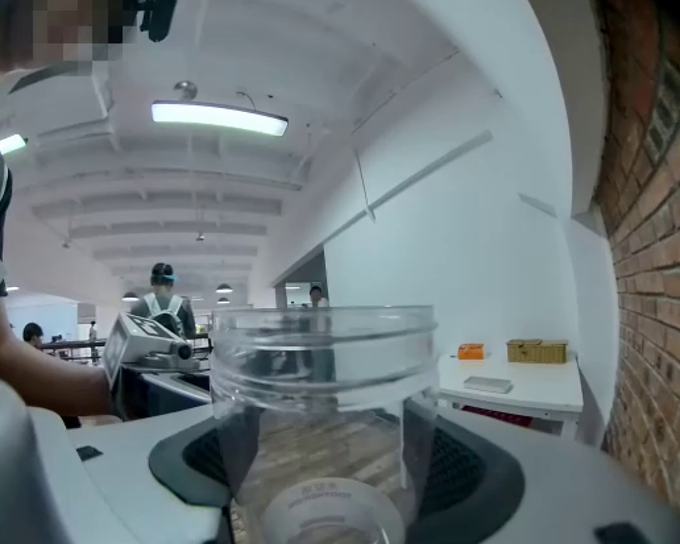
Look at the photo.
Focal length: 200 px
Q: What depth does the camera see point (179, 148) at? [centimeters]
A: It's 213.3 centimeters away.
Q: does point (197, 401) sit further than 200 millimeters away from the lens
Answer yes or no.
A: no
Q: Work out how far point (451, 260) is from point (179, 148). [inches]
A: About 138.7 inches.
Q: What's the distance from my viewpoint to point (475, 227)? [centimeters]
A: Around 114.2 centimeters.
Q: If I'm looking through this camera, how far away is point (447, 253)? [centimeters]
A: It's 130.6 centimeters away.
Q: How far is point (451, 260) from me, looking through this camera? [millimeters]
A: Depth: 1281 millimeters.
